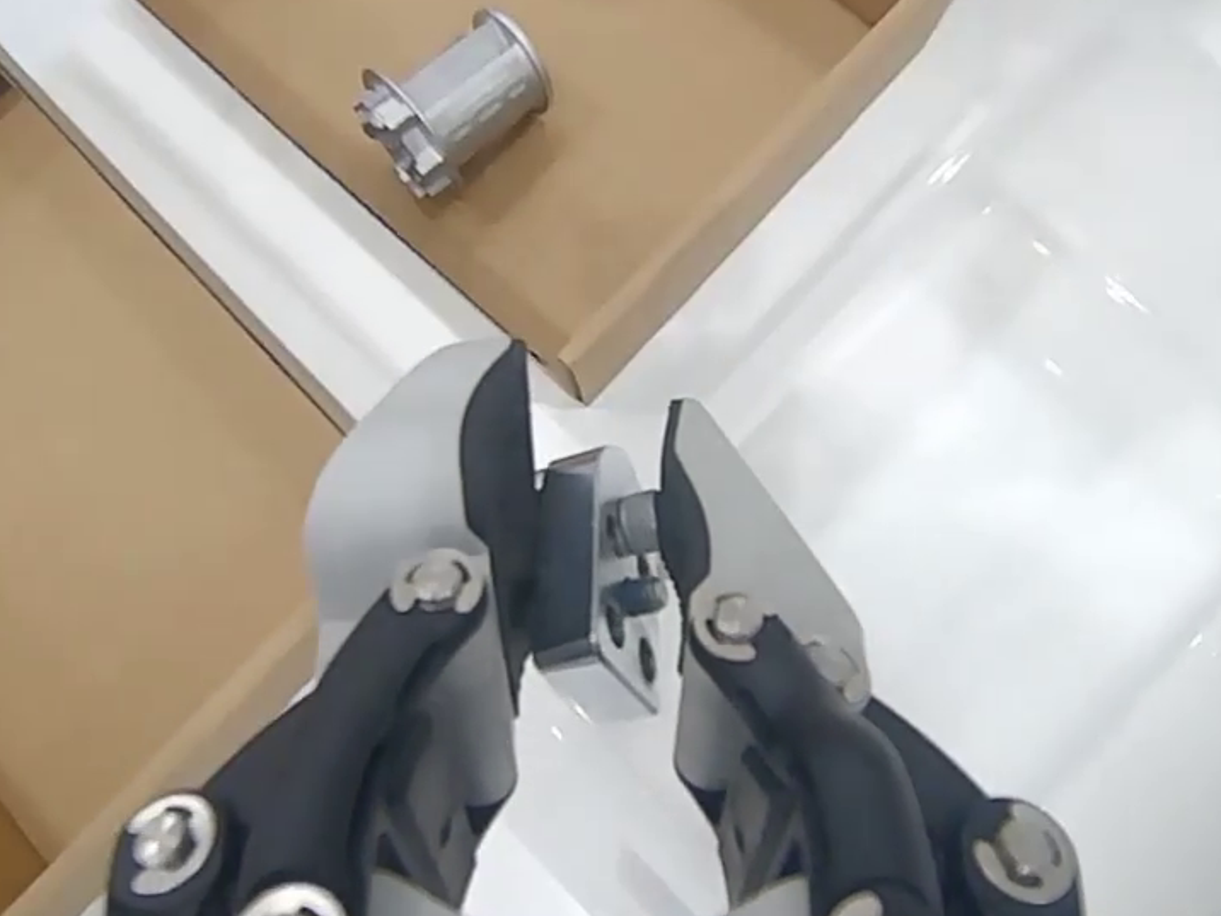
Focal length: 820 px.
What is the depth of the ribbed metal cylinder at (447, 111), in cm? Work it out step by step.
True size ≈ 6.5 cm
Opposite edges: (382, 146), (540, 62)
Size in pixels = sqrt((540 - 382)^2 + (146 - 62)^2) = 179 px
Distance from the camera = focal length * true size / size in pixels = 820 * 6.5 / 179 = 29.8 cm
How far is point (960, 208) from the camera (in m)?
0.32
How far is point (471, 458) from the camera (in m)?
0.11
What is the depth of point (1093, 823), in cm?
28.5
